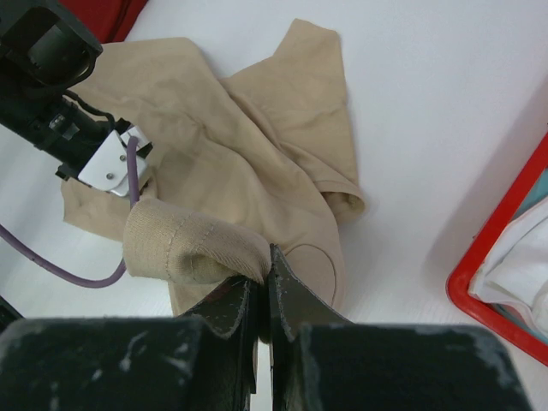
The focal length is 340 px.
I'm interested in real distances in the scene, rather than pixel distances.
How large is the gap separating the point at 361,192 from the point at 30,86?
13.57 inches

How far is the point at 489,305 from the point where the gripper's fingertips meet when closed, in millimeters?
235

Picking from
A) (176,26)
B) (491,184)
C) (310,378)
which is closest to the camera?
(310,378)

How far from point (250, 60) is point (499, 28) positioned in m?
0.31

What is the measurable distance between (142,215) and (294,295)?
52mm

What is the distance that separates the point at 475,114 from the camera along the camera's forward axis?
0.38 meters

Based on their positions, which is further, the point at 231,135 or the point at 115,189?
the point at 231,135

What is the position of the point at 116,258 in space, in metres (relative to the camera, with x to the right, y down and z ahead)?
(-0.222, 0.070, 0.469)

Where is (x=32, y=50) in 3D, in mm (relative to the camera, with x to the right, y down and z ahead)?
(-198, -130, 273)

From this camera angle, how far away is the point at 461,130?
38.0cm

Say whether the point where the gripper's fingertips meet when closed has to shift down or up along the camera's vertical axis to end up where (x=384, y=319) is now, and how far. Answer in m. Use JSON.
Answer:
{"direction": "down", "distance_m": 0.100}

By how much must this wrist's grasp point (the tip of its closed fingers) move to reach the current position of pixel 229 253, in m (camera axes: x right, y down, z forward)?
(-0.010, -0.006, -0.045)

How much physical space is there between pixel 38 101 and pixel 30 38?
0.183 ft

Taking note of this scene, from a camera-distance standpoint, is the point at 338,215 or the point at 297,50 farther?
the point at 297,50

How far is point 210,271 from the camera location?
10.7cm

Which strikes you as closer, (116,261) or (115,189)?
(115,189)

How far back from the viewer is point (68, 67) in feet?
0.96

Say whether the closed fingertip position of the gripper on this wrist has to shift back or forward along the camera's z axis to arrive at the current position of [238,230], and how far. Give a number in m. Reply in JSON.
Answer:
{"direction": "back", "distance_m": 0.038}

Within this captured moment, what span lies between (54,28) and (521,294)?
0.46 meters

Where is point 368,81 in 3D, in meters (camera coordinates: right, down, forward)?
(0.120, -0.161, 0.424)

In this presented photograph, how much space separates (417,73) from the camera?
0.41m

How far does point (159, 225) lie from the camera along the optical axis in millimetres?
102

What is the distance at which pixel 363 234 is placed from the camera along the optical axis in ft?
1.26

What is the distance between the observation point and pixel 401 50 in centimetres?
42.2

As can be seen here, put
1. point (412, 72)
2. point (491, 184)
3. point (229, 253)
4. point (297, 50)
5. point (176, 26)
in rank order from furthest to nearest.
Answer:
point (176, 26), point (297, 50), point (412, 72), point (491, 184), point (229, 253)

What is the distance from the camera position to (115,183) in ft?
0.98

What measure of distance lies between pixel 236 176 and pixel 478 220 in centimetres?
28.5
